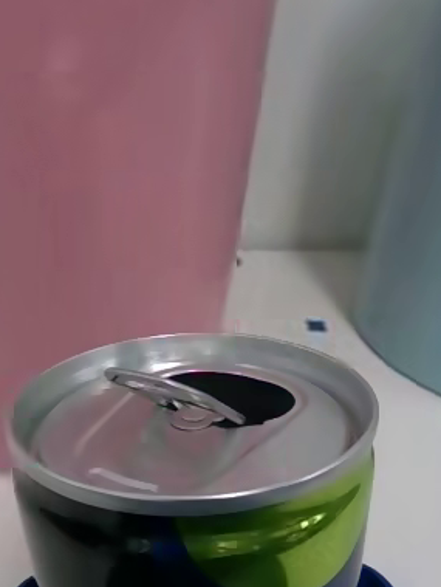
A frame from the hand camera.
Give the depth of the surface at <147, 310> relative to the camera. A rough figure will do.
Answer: Around 203 millimeters.
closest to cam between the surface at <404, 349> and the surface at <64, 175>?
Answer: The surface at <64, 175>.
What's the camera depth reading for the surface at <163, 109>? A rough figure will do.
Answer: Around 172 millimeters.
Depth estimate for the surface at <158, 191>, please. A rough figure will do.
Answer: Around 184 millimeters.
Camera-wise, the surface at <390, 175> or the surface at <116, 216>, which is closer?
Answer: The surface at <116, 216>.
